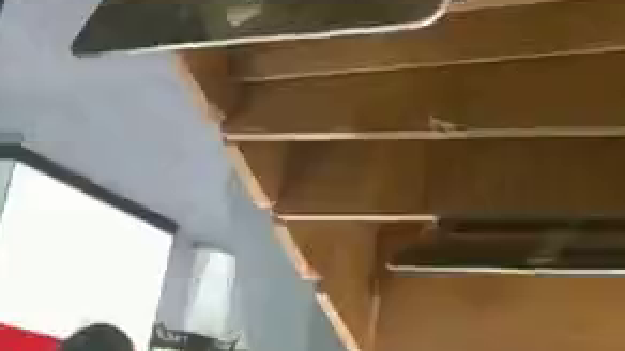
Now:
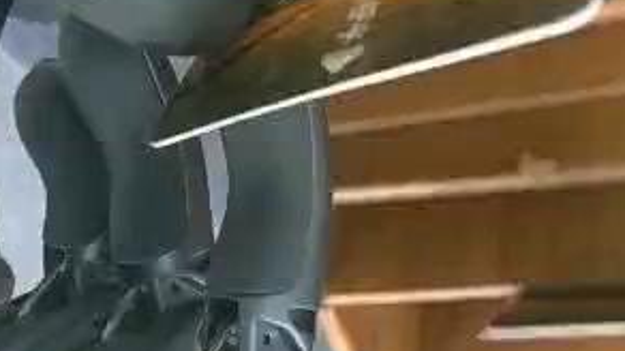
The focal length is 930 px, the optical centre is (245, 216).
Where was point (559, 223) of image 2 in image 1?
[474, 162]
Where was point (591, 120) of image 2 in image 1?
[488, 85]
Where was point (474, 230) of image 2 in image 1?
[402, 164]
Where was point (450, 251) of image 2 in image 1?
[381, 183]
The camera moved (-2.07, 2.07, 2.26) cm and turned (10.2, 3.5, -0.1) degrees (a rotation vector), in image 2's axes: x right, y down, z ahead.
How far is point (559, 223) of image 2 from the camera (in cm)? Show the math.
In image 1: (474, 162)
Lens distortion: small
Corrected for the turn = (474, 162) rotated by (-10.2, -3.5, 0.1) degrees = (415, 328)
Parallax in x = 415 - 559 = -144 px
Pixels from centre = 415 - 245 = 170 px
Depth = (focal length * move right - pixels from centre * move ahead) / parallax = (930 * (-2.07) - 170 * 2.26) / (-144) = (-1925.1 - 384.2) / (-144) = -2309.3 / (-144) = 16.0 cm
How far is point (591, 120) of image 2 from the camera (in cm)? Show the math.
In image 1: (488, 85)
Lens distortion: small
Corrected for the turn = (488, 85) rotated by (-10.2, -3.5, 0.1) degrees = (426, 253)
Parallax in x = 426 - 591 = -165 px
Pixels from centre = 426 - 245 = 181 px
Depth = (focal length * move right - pixels from centre * move ahead) / parallax = (930 * (-2.07) - 181 * 2.26) / (-165) = (-1925.1 - 409.06) / (-165) = -2334.16 / (-165) = 14.1 cm
